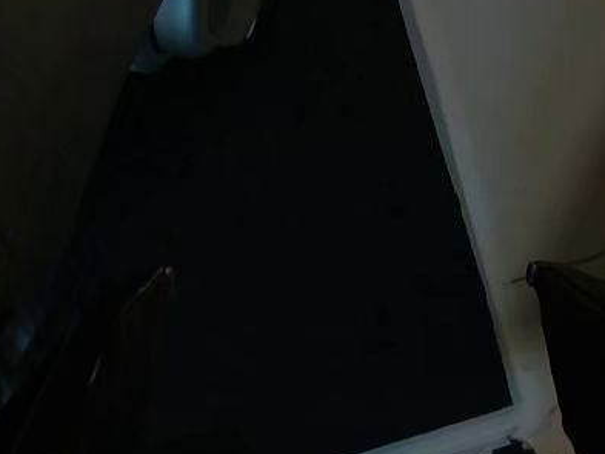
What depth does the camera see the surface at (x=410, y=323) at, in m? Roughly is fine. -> The depth is 0.62 m.
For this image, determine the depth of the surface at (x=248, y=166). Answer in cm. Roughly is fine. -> 57 cm, roughly.
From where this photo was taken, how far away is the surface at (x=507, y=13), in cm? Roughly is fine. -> It's roughly 53 cm from the lens.
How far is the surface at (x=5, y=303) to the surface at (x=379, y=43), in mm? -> Around 492 mm.
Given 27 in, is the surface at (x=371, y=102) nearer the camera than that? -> yes
